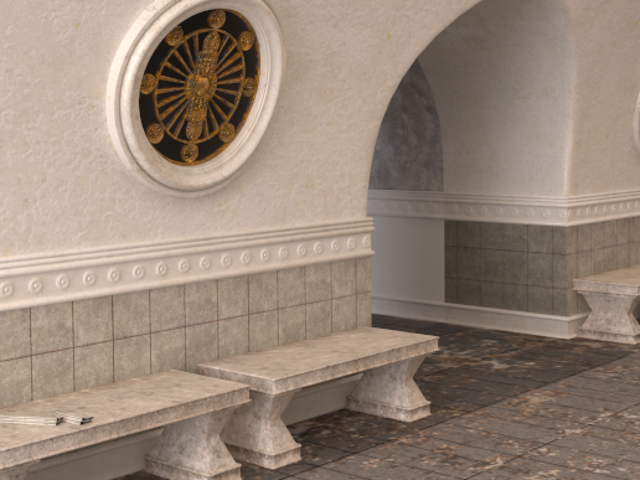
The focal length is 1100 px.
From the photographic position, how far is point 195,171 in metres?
6.08

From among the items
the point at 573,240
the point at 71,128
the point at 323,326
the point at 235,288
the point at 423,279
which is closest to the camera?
the point at 71,128

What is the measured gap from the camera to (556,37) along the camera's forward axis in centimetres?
876

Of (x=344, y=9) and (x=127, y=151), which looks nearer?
(x=127, y=151)

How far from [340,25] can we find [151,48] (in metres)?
1.48

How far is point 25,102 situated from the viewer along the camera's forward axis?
5.23m

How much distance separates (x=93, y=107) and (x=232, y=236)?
1277mm

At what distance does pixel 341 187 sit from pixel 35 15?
263cm

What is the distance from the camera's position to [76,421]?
5051mm

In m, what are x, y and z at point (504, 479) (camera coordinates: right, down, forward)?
(0.96, 1.24, 5.78)

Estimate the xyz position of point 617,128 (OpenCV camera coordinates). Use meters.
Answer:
(2.69, -1.01, 9.88)

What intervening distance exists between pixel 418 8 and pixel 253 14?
152 cm

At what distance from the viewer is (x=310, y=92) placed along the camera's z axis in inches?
263

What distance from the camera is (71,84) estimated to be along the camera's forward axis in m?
5.39

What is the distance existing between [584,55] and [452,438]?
152 inches

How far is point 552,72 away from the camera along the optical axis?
9.10m

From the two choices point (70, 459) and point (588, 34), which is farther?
point (588, 34)

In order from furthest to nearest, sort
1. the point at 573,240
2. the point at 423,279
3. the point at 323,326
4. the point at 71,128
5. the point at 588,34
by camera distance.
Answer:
the point at 423,279
the point at 573,240
the point at 588,34
the point at 323,326
the point at 71,128

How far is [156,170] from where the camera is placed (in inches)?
229

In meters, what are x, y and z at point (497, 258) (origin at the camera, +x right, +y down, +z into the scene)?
(1.61, 0.17, 9.92)

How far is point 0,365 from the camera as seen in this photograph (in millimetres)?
5355

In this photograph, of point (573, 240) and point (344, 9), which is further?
point (573, 240)

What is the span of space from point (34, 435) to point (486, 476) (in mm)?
2357
